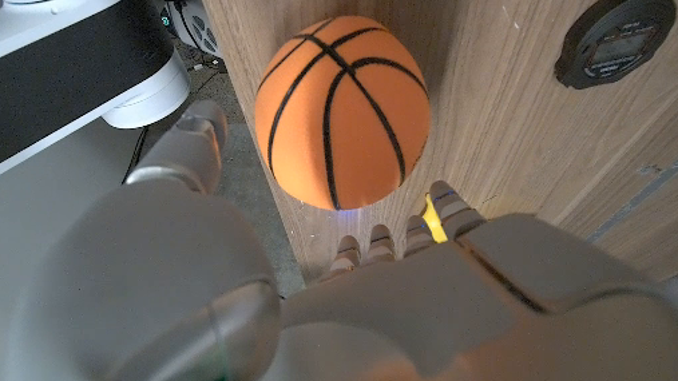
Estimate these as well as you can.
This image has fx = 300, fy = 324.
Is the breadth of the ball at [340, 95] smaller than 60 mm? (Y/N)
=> N
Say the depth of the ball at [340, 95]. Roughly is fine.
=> Approx. 15 cm
